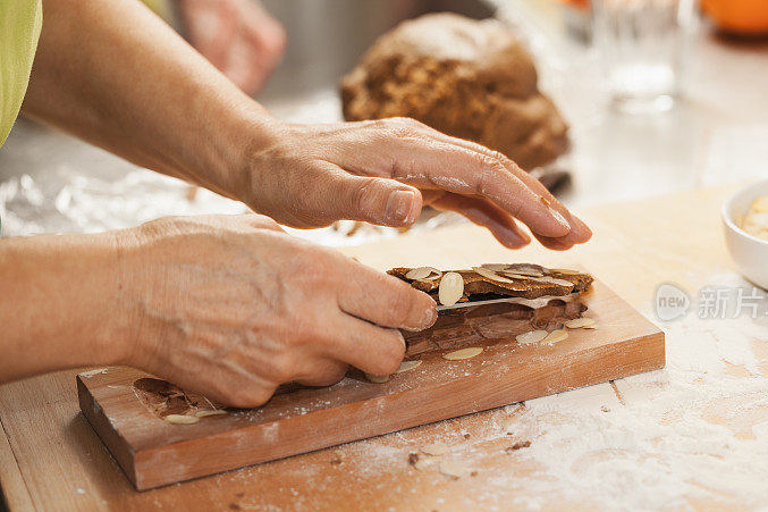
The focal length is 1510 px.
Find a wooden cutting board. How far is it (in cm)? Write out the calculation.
Location: (368, 400)
Endpoints: (104, 441), (663, 336)
Size in pixels = sqrt((663 - 104)^2 + (441 - 336)^2) = 569 px
Actual size: about 31.5 cm
Depth = focal length * actual size / size in pixels = 1510 * 31.5 / 569 = 83.6 cm
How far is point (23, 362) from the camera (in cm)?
77.7
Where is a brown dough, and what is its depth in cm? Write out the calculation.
Location: (460, 86)
Endpoints: (364, 57), (566, 125)
Size in pixels = sqrt((566 - 364)^2 + (125 - 57)^2) = 213 px
Actual size: about 16.9 cm
Depth = focal length * actual size / size in pixels = 1510 * 16.9 / 213 = 119.8 cm
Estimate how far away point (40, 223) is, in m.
1.173
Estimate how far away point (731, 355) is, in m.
0.893
